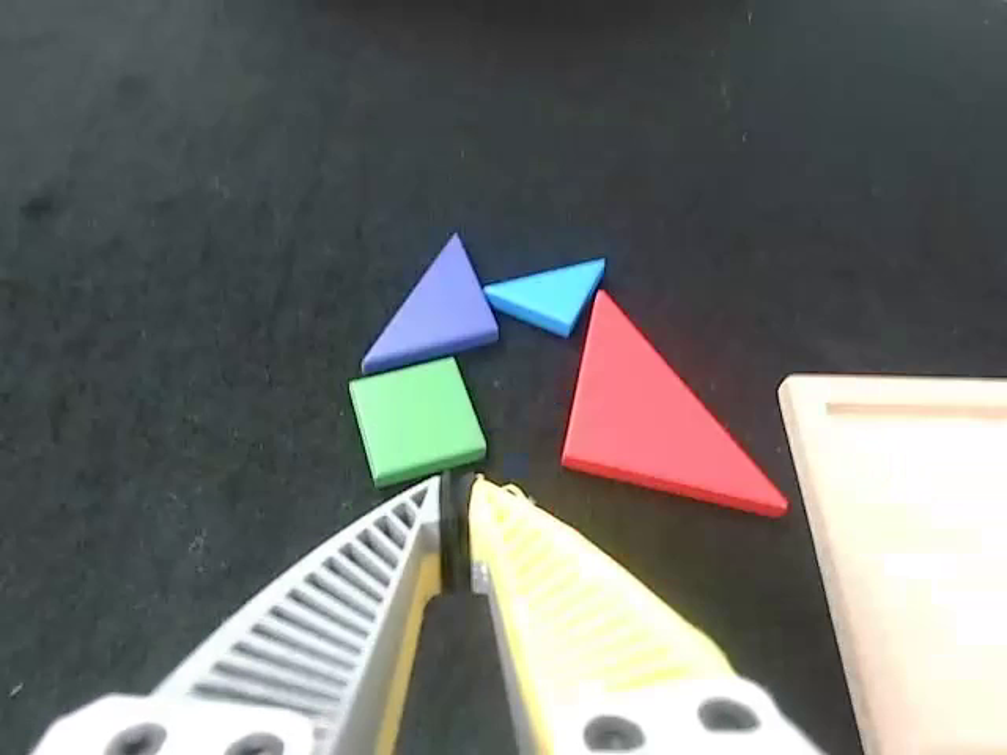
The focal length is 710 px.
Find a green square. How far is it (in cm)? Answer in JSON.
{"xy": [417, 420], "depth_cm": 23.6}
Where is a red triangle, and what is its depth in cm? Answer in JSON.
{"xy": [652, 417], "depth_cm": 23.6}
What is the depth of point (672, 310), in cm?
27.0
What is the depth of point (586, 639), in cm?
8.9
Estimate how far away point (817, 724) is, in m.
0.19
